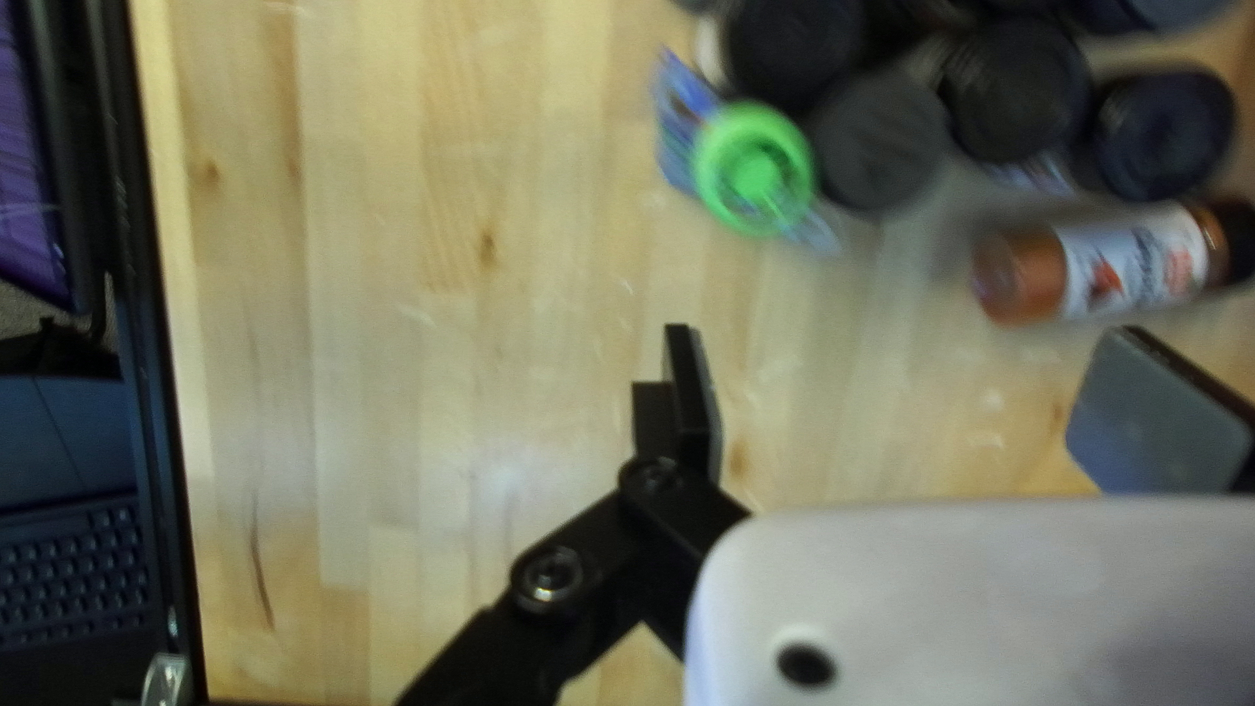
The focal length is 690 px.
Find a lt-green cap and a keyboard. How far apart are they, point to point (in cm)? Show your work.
Lt-green cap: at (752, 153), depth ≈ 18.3 cm
Keyboard: at (76, 577), depth ≈ 62.5 cm
Gap in the image plane ≈ 59.0 cm
Depth gap = 62.5 - 18.3 = 44.2 cm
Distance = √(gap in the image plane² + depth gap²) = √(59.0² + 44.2²) = 73.7 cm
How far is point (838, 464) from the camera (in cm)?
38.0
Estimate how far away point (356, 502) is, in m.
0.388
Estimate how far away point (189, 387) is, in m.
0.366
